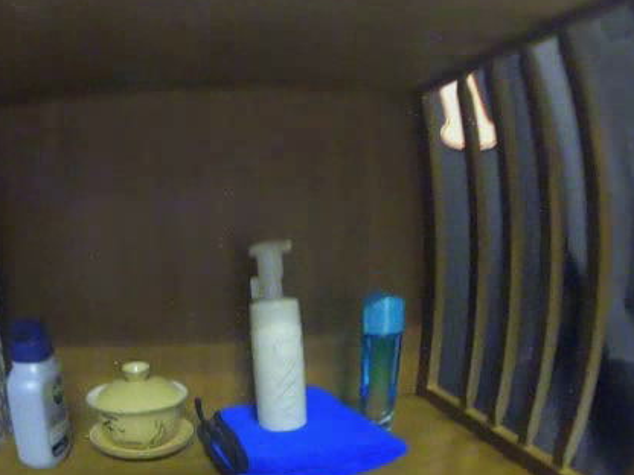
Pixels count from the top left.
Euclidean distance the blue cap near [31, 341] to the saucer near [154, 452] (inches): 5.5
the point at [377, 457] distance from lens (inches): 13.9
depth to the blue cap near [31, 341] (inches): 12.2
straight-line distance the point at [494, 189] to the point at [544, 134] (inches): 3.8
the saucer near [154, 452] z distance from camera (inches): 13.2
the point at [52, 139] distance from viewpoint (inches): 16.7
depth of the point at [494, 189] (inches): 16.5
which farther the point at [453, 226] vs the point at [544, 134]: point at [453, 226]
